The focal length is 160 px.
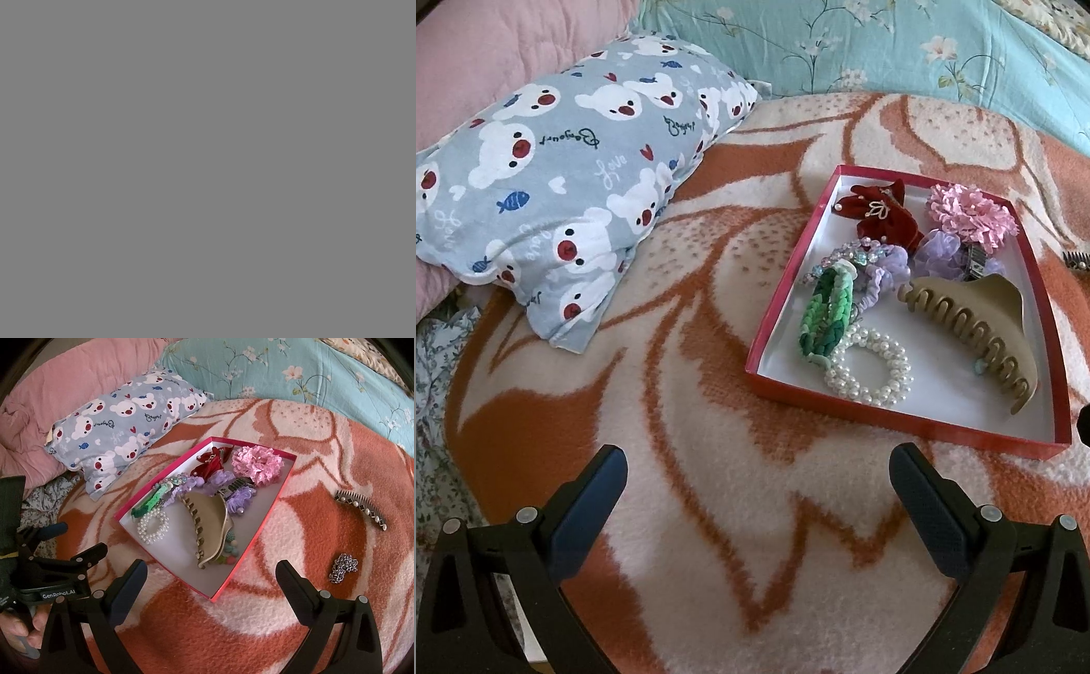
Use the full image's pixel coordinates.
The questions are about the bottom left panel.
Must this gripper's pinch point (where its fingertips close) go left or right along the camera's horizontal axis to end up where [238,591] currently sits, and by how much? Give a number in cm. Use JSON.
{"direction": "right", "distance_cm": 3.1}

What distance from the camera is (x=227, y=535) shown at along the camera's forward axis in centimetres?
20.2

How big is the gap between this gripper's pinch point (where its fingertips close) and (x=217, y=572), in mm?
61

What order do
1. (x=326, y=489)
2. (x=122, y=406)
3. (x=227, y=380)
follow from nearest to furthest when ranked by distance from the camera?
(x=326, y=489)
(x=122, y=406)
(x=227, y=380)

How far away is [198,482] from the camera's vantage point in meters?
0.268

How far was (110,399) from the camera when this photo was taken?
0.298 meters

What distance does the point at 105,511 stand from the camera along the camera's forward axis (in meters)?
0.299

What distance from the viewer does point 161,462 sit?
37.1 cm

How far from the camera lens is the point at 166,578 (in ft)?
0.596

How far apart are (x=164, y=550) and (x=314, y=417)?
1.635ft

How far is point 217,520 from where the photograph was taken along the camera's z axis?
0.193 m

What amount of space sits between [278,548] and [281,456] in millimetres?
194

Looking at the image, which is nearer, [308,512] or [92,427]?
[308,512]

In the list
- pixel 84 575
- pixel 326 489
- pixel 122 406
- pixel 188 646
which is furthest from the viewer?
pixel 122 406

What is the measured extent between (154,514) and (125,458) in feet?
0.815

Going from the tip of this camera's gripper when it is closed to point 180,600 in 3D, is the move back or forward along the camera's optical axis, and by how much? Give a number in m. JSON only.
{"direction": "forward", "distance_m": 0.033}

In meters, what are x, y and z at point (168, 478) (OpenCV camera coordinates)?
(-0.078, -0.068, 0.287)

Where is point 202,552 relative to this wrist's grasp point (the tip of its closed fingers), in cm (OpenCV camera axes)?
(-1.0, 0.6, 5.0)

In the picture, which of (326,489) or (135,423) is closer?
(326,489)

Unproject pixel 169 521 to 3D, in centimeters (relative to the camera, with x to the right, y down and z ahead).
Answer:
(-6.4, 1.0, 24.3)

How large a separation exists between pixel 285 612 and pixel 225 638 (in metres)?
0.070

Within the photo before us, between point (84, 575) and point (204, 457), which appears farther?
point (204, 457)

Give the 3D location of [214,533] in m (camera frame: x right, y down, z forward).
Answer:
(0.005, 0.021, 0.184)

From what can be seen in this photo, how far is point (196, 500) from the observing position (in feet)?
0.730

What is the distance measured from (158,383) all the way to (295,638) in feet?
2.224

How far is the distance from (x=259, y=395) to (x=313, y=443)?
10.24 inches

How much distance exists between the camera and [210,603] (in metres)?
0.158
